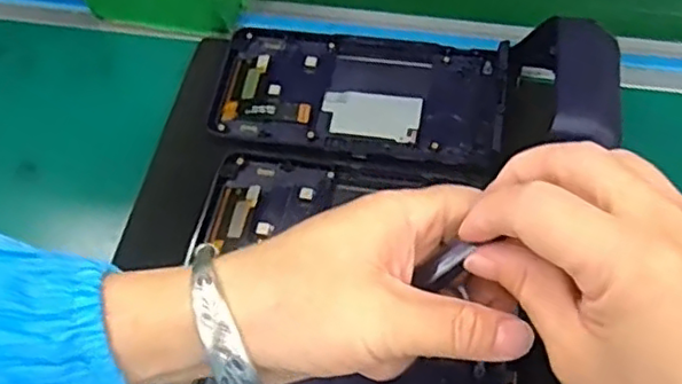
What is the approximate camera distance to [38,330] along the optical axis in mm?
223

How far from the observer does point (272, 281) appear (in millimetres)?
236

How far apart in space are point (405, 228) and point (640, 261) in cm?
8.7

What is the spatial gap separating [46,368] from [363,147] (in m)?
0.212

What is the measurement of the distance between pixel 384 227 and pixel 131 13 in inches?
11.19

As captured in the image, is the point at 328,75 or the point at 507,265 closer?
the point at 507,265

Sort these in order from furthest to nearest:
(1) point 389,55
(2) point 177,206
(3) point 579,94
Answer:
(1) point 389,55 → (2) point 177,206 → (3) point 579,94

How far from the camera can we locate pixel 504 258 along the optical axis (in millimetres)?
245

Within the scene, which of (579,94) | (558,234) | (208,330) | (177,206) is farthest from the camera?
(177,206)

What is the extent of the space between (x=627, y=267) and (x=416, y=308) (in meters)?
0.074

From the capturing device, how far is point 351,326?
22.9cm

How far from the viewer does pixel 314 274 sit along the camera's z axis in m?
0.235

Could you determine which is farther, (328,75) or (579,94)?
(328,75)

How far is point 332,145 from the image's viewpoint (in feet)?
1.297

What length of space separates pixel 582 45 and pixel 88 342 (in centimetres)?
27.5

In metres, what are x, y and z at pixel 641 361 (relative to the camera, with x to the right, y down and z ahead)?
(0.085, 0.048, 0.192)

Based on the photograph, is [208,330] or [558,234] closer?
[558,234]

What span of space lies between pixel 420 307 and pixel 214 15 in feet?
0.910

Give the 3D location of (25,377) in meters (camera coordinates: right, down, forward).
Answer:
(-0.093, 0.055, 0.221)

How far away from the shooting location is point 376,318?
0.231 metres

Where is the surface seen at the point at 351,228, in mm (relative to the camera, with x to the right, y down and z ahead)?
(4, 13, 246)

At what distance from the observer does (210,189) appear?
388mm

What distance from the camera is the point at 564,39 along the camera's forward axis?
1.200ft
